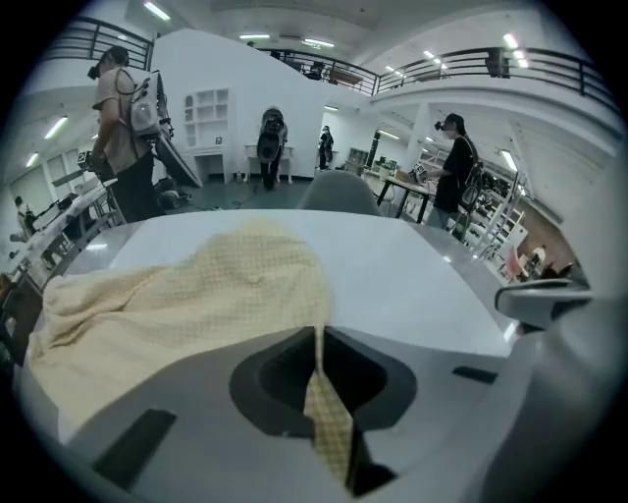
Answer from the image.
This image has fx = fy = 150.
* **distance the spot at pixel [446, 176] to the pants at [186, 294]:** 1712 millimetres.
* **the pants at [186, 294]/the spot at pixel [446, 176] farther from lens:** The spot at pixel [446, 176].
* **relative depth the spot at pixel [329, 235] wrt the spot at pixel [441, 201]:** -810 millimetres.
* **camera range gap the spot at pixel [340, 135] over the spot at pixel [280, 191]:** 2072 millimetres.
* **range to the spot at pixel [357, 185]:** 606 millimetres.
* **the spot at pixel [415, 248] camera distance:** 313 millimetres.
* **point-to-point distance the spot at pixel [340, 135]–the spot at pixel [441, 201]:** 5235 millimetres.
